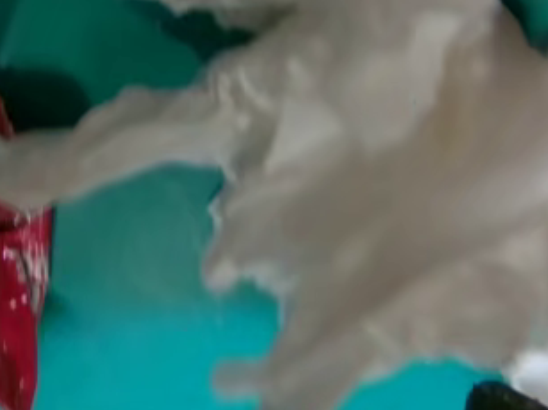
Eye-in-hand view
the point at (93,355) distance from lens ... 161 millimetres
true distance the point at (513,170) to the point at (275,223) ... 34 millimetres
depth to the point at (102,189) ... 130 millimetres
spatial distance the point at (420,29) to the point at (93,355) ... 131 millimetres
distance camera to the point at (307,230) ... 87 millimetres
distance camera to the point at (420,29) ... 67 millimetres
the point at (513,170) vs the point at (199,262) farther ... the point at (199,262)
